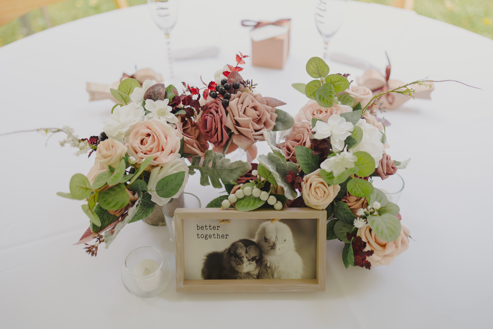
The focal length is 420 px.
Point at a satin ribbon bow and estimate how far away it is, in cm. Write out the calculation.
Location: (264, 23)
Endpoints: (241, 24), (290, 20)
Size in pixels = sqrt((290 - 241)**2 + (24 - 20)**2) = 49 px
Real size ~ 10.7 cm
Depth = focal length * real size / size in pixels = 420 * 10.7 / 49 = 91.7 cm
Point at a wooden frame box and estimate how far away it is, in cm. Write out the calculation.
Location: (250, 215)
Endpoints: (176, 246), (325, 252)
Size in pixels = sqrt((325 - 176)**2 + (252 - 246)**2) = 149 px
Real size ~ 19.1 cm
Depth = focal length * real size / size in pixels = 420 * 19.1 / 149 = 53.8 cm
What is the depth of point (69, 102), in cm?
88.3
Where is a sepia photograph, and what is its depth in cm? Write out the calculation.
Location: (250, 249)
Endpoints: (184, 250), (315, 248)
Size in pixels = sqrt((315 - 184)**2 + (250 - 248)**2) = 131 px
Real size ~ 17.1 cm
Depth = focal length * real size / size in pixels = 420 * 17.1 / 131 = 54.8 cm
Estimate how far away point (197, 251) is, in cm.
55.3
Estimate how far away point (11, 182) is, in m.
0.72
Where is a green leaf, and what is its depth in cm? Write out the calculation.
Location: (218, 169)
Endpoints: (188, 167), (248, 170)
Size in pixels = sqrt((248 - 188)**2 + (170 - 167)**2) = 60 px
Real size ~ 8.1 cm
Depth = focal length * real size / size in pixels = 420 * 8.1 / 60 = 56.7 cm
